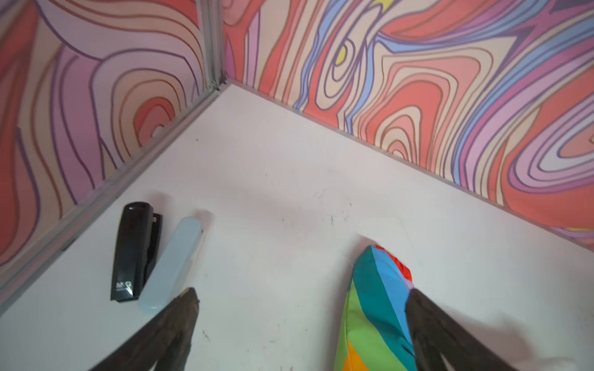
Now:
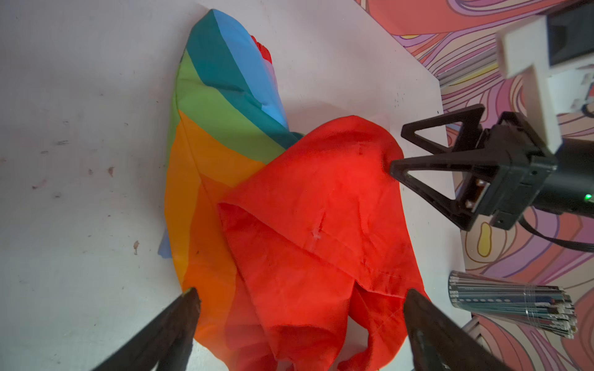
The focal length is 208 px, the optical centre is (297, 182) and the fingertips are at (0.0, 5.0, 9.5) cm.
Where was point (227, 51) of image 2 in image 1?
[383, 287]
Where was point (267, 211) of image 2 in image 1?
out of view
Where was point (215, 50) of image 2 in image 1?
[374, 285]
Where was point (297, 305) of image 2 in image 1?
out of view
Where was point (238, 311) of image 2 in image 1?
out of view
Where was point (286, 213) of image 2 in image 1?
out of view
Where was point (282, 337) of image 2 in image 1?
out of view
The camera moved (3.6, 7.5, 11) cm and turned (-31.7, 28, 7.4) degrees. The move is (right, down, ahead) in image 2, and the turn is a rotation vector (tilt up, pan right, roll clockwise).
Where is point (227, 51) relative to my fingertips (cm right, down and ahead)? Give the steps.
Same point in image 1: (383, 287)
Lens distortion: small, but non-square pixels can throw off triangulation
Depth by eye ≈ 20.8 cm
Right of the camera ≈ -6.9 cm
Down from the camera ≈ -12.3 cm
Offset = (right, down, depth) − fingertips = (-6.9, -12.3, 20.8) − (0.0, 5.0, 9.5) = (-6.9, -17.3, 11.3) cm
Would the fingertips close on that exact spot? no
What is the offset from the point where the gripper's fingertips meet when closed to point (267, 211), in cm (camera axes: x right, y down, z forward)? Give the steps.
Same point in image 1: out of view, so can't triangulate
Depth by eye ≈ 15.6 cm
Right of the camera = (x − centre x) × depth ÷ focal length = (267 − 297) × 15.6 ÷ 208 = -2.2 cm
Down from the camera = (y − centre y) × depth ÷ focal length = (211 − 182) × 15.6 ÷ 208 = 2.2 cm
Offset = (right, down, depth) − fingertips = (-2.2, 2.2, 15.6) − (0.0, 5.0, 9.5) = (-2.2, -2.8, 6.1) cm
Would the fingertips close on that exact spot? no
